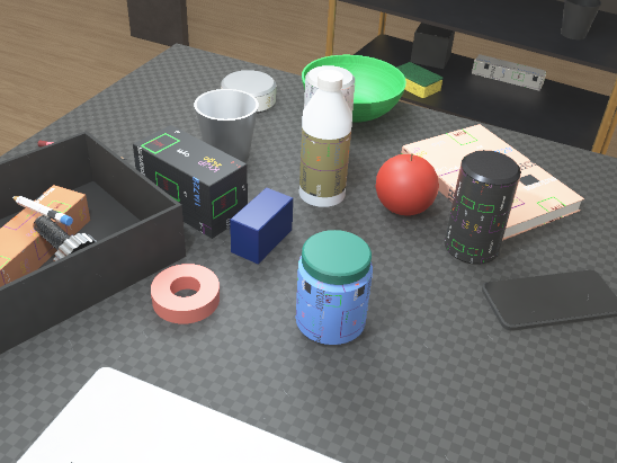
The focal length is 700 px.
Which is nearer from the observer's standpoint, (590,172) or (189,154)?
(189,154)

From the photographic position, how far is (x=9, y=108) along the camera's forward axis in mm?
2410

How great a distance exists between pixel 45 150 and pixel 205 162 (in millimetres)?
194

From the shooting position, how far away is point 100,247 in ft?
2.333

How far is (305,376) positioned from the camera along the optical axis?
0.684m

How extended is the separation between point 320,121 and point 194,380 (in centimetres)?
33.3

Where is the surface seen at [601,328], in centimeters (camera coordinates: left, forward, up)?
(-31.6, 75.2, -10.4)

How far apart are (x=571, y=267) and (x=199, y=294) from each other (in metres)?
0.436

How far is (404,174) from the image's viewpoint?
844mm

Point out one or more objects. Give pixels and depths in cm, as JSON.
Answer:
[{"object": "block", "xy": [261, 225], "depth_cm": 78.0}, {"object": "phone", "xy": [552, 300], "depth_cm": 77.0}, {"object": "box", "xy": [10, 251], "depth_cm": 74.1}]

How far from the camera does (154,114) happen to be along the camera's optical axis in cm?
105.6

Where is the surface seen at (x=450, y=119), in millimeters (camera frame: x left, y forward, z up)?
(-222, 1085, 174)

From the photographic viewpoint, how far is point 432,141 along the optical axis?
3.266 ft

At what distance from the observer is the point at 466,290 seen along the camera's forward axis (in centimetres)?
78.8

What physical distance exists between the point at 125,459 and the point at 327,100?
17.52 inches

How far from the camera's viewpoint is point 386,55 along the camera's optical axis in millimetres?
1903
